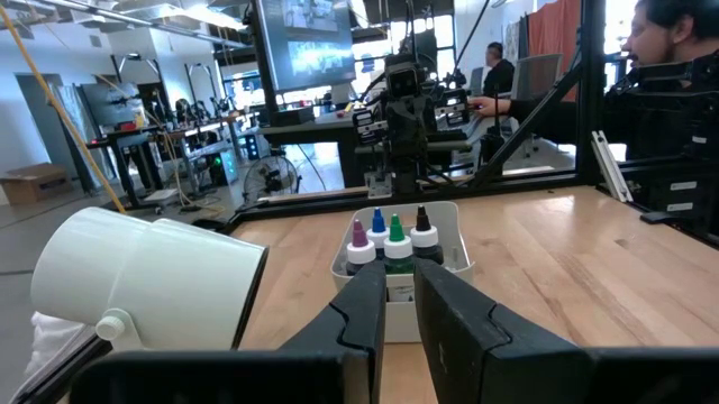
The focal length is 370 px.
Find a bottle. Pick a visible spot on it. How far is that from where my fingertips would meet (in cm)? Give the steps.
Where the fingertips would meet: at (396, 270), depth ≈ 11.0 cm
Bottle: at (361, 248), depth ≈ 34.8 cm
Forward = object depth − fingertip depth = 34.8 − 11.0 = 23.8 cm
Right of the fingertips ≈ -1.1 cm
Down from the fingertips ≈ 2.1 cm
Straight-line distance = √(forward² + right² + down²) = √(23.8² + (-1.1)² + 2.1²) = 23.9 cm
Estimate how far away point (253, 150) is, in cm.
485.0
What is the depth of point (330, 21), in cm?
155.2
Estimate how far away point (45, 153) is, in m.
4.875
